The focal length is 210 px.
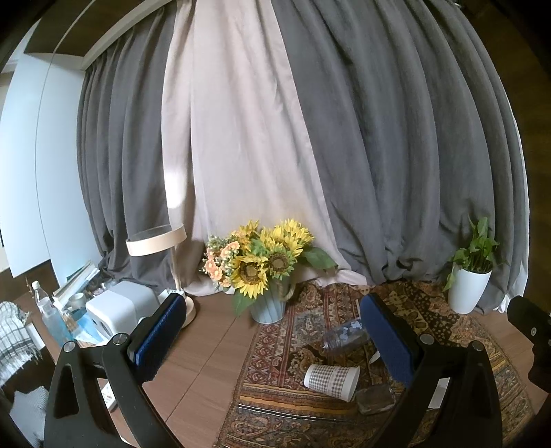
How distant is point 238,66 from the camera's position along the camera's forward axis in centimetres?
47.9

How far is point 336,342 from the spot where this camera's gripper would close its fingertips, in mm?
356

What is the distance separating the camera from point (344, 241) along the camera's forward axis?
0.654 meters

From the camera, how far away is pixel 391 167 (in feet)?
1.545

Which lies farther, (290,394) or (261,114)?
(261,114)

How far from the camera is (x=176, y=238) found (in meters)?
0.497

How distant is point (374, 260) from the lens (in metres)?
0.570

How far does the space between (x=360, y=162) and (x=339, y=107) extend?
0.492 feet

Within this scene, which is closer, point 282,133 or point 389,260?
point 282,133

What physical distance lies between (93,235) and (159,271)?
0.531m

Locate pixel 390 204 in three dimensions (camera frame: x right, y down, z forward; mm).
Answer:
(317, -78, 505)

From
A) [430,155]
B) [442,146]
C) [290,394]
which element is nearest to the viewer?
[290,394]

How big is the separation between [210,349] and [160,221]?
0.503m

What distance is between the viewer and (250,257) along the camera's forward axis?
1.408 feet

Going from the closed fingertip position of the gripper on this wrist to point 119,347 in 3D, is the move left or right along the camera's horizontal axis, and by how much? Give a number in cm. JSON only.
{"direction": "left", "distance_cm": 6.0}

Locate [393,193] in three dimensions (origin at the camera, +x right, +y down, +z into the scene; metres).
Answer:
(0.322, -0.108, 0.495)

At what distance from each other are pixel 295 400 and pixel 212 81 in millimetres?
819

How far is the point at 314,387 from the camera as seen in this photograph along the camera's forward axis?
310 mm

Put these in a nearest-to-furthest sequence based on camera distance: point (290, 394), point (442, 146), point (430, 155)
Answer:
point (290, 394) < point (430, 155) < point (442, 146)

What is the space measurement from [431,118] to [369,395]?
25.30 inches

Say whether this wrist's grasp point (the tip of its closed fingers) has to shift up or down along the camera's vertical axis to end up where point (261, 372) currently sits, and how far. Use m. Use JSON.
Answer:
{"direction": "down", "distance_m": 0.267}

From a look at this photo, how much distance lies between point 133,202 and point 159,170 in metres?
0.151

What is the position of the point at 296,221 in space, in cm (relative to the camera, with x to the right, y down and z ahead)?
(6.6, -3.3, 58.8)

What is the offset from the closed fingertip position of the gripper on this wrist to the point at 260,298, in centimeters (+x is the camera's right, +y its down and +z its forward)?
(-3.2, 12.7, 38.5)

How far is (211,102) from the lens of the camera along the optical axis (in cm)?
51.0

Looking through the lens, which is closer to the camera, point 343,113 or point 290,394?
point 290,394

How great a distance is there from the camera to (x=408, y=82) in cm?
35.9
